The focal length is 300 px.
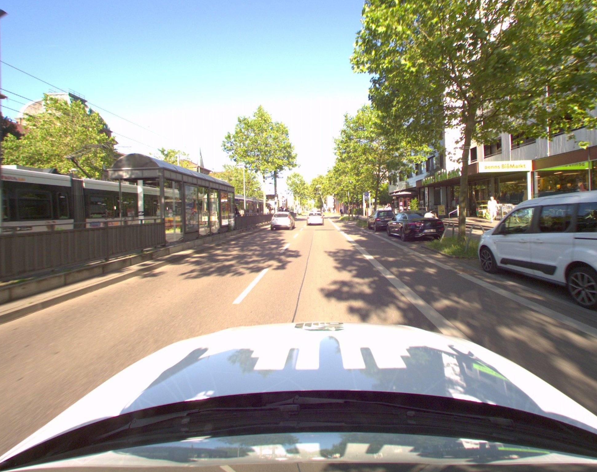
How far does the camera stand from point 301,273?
744 centimetres

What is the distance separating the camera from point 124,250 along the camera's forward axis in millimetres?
8102

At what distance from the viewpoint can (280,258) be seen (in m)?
9.74

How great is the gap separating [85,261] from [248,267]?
359cm

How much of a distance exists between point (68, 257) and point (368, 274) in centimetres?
635

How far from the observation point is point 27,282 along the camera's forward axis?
5.35 meters

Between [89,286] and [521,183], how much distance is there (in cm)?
3357

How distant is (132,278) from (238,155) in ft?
82.5

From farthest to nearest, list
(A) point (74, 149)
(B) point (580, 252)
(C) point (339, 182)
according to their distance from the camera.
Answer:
1. (C) point (339, 182)
2. (A) point (74, 149)
3. (B) point (580, 252)

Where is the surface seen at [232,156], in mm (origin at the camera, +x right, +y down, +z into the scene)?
(-6923, -8338, 31256)

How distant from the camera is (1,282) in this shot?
5192mm

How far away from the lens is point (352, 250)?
1139 centimetres

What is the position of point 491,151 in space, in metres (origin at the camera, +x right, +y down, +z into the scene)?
(19.12, -8.19, 27.69)

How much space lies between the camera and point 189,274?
7.62 m

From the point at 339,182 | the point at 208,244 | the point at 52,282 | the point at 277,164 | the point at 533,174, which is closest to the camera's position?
the point at 52,282

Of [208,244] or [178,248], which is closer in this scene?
[178,248]

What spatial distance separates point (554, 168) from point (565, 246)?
17745 millimetres

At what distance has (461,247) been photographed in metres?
9.58

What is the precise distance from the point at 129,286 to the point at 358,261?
5.95 metres

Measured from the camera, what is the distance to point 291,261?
9199 mm

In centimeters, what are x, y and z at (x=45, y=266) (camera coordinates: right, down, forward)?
(-465, 54, 584)

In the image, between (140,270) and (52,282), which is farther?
(140,270)

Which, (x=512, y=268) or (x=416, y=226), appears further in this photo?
(x=416, y=226)
